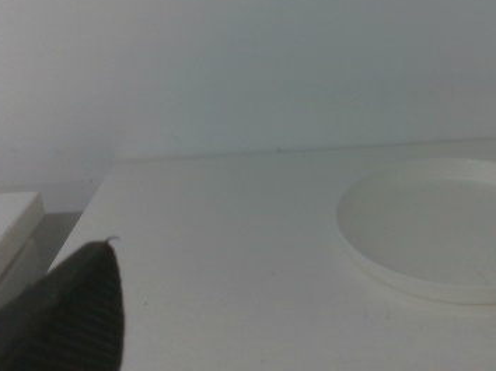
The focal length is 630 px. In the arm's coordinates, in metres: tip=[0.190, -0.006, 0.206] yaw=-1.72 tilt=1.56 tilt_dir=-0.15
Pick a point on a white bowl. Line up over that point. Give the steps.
White bowl: at (461, 227)
Where the gripper would land: below the image
Offset right in the image ~ 0.114 m
Offset up in the image ~ 0.318 m
Image right, in the arm's axes = (cos(yaw), sin(yaw)) = (cos(-1.72), sin(-1.72)) = (-0.149, -0.989)
Image up, in the arm's axes = (-sin(yaw), cos(yaw)) = (0.989, -0.149)
Move = offset right * image right + offset up * image up = 0.114 * (-0.149, -0.989) + 0.318 * (0.989, -0.149) = (0.298, -0.160) m
Goal = tip + move = (0.190, -0.006) + (0.298, -0.160) = (0.488, -0.166) m
Distance to move = sqrt(0.298**2 + (-0.160)**2) = 0.338 m
Already lined up (within 0.02 m)? 0.338 >= 0.02, so no
